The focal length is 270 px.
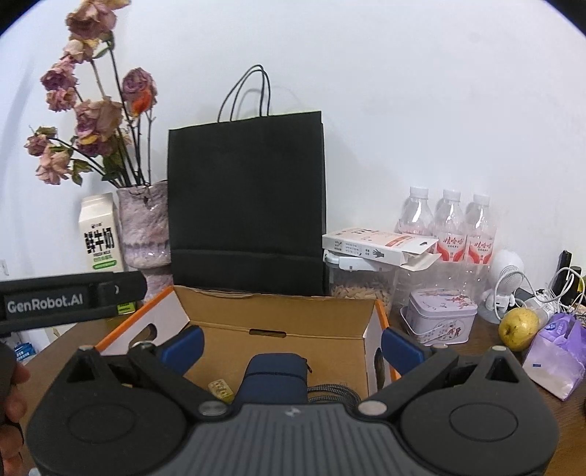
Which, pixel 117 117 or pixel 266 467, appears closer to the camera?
pixel 266 467

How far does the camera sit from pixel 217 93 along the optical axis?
43.1 cm

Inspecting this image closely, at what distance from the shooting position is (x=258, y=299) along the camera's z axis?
1.311 feet

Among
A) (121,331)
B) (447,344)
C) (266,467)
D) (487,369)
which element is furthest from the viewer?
(447,344)

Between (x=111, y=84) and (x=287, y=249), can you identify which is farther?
(x=111, y=84)

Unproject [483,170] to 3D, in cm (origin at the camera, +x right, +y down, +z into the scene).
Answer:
(34.9, -17.2, 38.8)

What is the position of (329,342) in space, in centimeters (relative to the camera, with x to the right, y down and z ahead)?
(5.3, 11.7, 39.3)

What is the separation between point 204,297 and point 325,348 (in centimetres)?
20.4

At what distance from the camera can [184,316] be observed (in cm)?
42.7

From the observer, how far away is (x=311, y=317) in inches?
15.56

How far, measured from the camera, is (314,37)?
1.193 ft

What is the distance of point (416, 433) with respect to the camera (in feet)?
0.15

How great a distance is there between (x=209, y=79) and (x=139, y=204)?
0.28 meters

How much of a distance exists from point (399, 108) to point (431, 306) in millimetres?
333

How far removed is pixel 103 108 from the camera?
0.28 meters

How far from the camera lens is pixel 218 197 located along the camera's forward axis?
385 millimetres

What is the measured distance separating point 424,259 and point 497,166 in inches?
10.68

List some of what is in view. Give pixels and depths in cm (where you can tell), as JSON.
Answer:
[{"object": "yellow blister pack", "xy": [220, 390], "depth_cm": 29.7}, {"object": "tin", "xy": [441, 317], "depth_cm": 35.0}, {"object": "purple packet", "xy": [559, 353]}, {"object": "pear", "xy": [518, 328], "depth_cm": 29.6}, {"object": "navy pouch", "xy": [275, 377]}, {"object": "grain container", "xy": [361, 287], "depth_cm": 40.3}]
